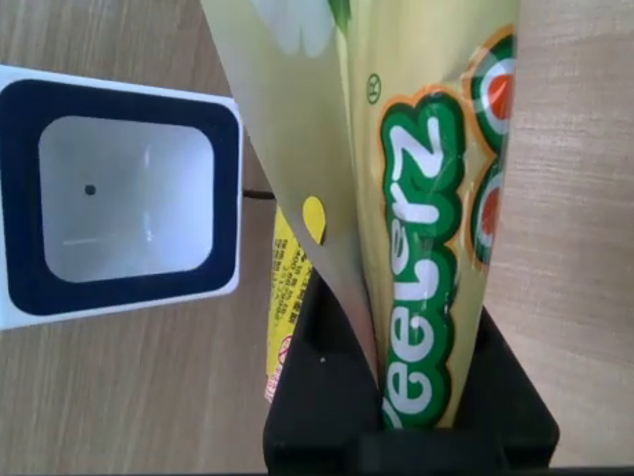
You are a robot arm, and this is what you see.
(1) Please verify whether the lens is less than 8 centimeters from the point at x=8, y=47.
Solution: No.
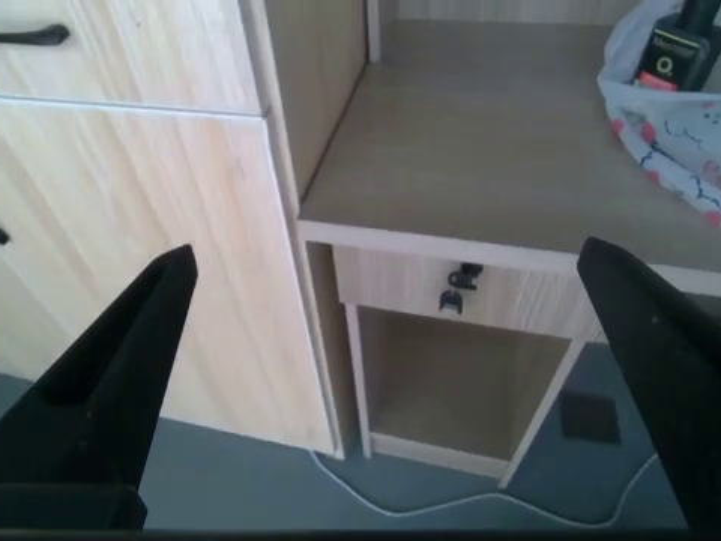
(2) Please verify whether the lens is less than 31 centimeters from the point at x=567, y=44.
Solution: No.
